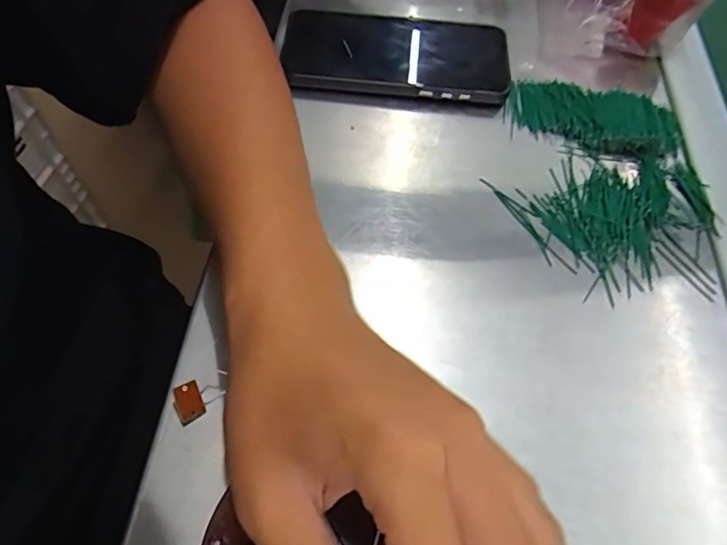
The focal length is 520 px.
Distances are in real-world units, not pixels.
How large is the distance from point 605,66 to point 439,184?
20.4 centimetres

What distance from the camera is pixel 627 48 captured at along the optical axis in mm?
404

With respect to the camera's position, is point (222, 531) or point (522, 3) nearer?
point (222, 531)

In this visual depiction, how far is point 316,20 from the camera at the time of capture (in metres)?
0.394

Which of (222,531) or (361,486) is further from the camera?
(222,531)

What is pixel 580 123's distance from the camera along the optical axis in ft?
1.184

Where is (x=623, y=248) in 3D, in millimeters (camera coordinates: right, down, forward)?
(157, -15, 316)

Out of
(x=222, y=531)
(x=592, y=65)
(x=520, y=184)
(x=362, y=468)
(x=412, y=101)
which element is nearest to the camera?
(x=362, y=468)

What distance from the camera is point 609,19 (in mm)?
401

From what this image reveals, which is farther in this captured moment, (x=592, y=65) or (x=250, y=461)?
(x=592, y=65)

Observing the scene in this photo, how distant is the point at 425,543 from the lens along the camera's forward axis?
0.152 meters

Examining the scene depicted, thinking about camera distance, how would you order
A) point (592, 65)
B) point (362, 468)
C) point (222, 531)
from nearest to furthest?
point (362, 468)
point (222, 531)
point (592, 65)

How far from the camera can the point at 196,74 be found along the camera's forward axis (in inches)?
11.27

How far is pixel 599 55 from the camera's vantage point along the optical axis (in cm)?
41.7

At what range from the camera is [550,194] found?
0.333 m

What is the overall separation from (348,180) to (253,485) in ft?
0.720

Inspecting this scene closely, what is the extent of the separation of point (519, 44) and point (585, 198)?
0.678ft

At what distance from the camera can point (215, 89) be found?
11.07 inches

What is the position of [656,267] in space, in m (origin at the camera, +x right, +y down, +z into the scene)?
(0.174, -0.003, 0.310)

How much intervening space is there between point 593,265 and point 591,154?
3.51 inches

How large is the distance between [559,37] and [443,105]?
0.479 feet

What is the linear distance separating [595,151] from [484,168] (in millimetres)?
81

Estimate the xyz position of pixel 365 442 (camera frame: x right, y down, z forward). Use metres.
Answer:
(0.000, 0.051, 0.156)
